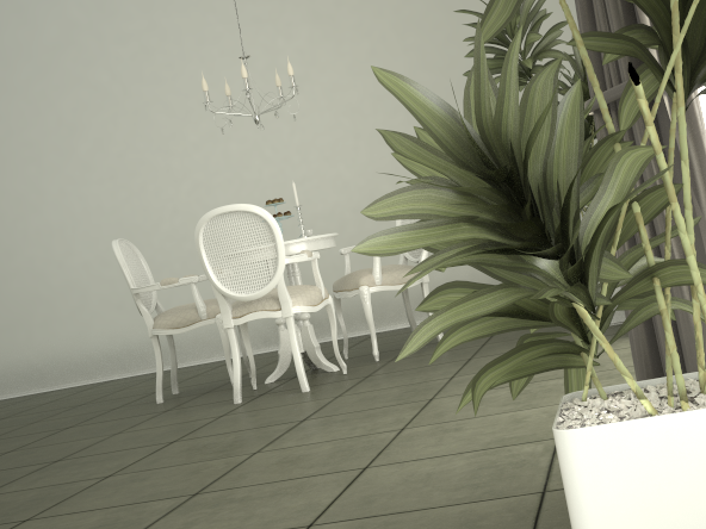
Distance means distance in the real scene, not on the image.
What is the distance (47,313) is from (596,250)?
28.3 feet

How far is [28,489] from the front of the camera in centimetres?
434

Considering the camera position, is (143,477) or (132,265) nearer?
(143,477)

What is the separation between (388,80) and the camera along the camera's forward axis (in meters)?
1.53

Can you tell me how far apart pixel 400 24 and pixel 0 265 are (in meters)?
4.19

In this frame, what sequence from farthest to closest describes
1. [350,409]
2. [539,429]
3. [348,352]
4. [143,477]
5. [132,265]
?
[348,352]
[132,265]
[350,409]
[143,477]
[539,429]

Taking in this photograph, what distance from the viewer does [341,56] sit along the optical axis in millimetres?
8812

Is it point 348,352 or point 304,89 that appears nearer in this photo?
point 348,352

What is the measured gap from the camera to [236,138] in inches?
358

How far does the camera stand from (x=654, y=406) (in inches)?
66.5

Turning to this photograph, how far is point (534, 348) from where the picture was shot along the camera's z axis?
1.77 meters

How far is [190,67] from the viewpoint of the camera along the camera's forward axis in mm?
9152

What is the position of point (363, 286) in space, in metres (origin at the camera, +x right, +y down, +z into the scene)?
(0.06, 0.14, 6.53)

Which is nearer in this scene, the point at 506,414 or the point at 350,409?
the point at 506,414

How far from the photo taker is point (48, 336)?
962 centimetres

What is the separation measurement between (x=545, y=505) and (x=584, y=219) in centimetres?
111

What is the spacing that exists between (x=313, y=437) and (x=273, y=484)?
2.47 ft

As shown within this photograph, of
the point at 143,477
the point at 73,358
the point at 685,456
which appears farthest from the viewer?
the point at 73,358

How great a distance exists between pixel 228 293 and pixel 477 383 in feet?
13.6

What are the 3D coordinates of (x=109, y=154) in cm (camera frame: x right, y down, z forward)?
(-213, -97, 938)

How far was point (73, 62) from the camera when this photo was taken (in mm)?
9415

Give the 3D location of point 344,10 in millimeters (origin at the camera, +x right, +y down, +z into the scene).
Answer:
(-74, -2132, 8784)

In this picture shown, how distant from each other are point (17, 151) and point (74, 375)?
2.06m
